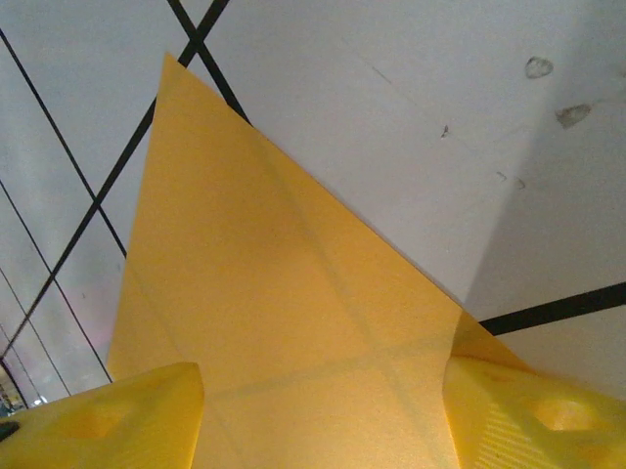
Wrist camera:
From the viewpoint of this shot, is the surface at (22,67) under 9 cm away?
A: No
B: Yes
A

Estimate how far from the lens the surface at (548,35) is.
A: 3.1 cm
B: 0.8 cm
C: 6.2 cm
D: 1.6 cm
C

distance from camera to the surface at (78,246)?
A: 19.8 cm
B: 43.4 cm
A

